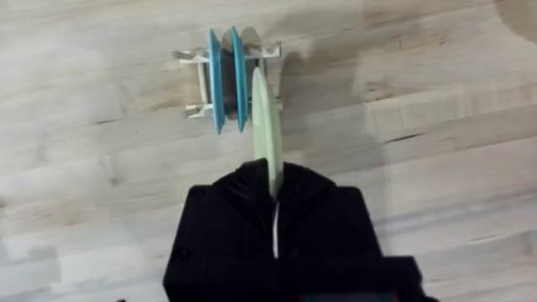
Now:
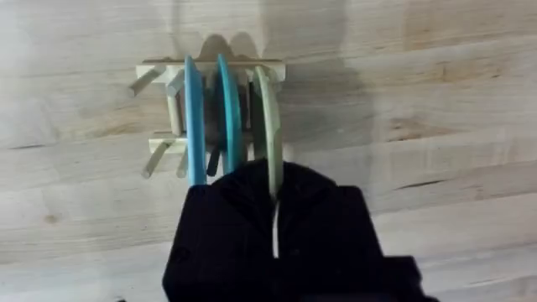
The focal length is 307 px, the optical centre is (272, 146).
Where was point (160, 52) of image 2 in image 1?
[194, 44]
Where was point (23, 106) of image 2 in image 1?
[103, 91]
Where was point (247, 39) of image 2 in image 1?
[253, 30]
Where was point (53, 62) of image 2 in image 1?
[125, 58]
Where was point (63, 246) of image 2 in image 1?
[121, 205]
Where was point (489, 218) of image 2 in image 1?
[472, 169]
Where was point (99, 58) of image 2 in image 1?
[155, 53]
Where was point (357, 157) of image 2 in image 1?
[344, 116]
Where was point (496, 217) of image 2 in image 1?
[478, 167]
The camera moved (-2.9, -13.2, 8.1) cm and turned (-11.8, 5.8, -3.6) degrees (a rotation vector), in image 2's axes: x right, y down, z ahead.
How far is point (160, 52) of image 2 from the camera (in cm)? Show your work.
In image 1: (194, 44)
Lens distortion: small
Corrected for the turn = (194, 44) rotated by (11.8, -5.8, 3.6) degrees = (160, -44)
Disparity in y = -44 − 52 = -96 px
Pixels from centre = -44 − 146 = -190 px
Depth = (focal length × move down − pixels from centre × move ahead) ÷ disparity = (307 × (-13.2) − (-190) × 8.1) ÷ (-96) = (-4052.4 − (-1539)) ÷ (-96) = -2513.4 ÷ (-96) = 26.2 cm
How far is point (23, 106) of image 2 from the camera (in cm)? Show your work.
In image 1: (103, 91)
Lens distortion: small
Corrected for the turn = (103, 91) rotated by (11.8, -5.8, 3.6) degrees = (53, 3)
Disparity in y = 3 − 106 = -103 px
Pixels from centre = 3 − 146 = -143 px
Depth = (focal length × move down − pixels from centre × move ahead) ÷ disparity = (307 × (-13.2) − (-143) × 8.1) ÷ (-103) = (-4052.4 − (-1158.3)) ÷ (-103) = -2894.1 ÷ (-103) = 28.1 cm
